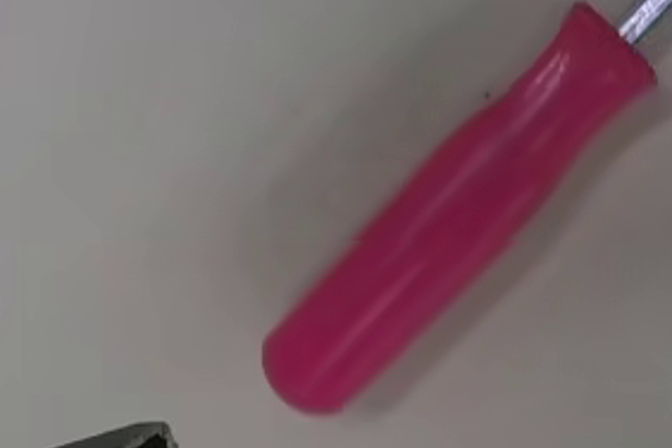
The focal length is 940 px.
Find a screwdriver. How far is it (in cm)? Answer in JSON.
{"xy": [468, 201], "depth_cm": 15.9}
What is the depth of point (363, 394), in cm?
18.9
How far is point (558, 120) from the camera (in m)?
0.15
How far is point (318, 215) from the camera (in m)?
0.18
